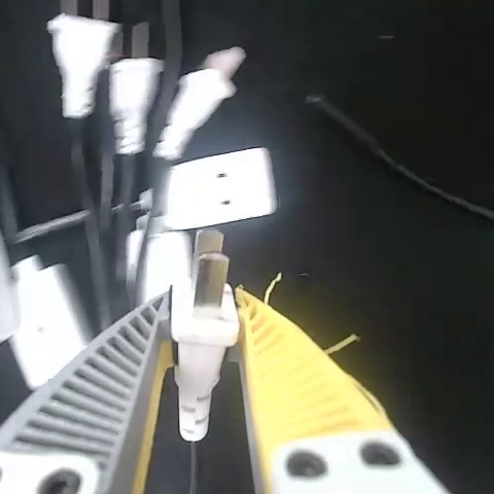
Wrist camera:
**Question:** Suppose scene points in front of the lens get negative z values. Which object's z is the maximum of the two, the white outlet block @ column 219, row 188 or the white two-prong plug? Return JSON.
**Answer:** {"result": "the white two-prong plug"}

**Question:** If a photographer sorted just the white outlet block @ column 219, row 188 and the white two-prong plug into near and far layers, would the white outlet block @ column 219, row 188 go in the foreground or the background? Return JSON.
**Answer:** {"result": "the background"}

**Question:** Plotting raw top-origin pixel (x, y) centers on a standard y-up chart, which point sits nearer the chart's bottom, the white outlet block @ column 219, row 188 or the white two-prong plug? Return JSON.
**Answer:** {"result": "the white outlet block"}

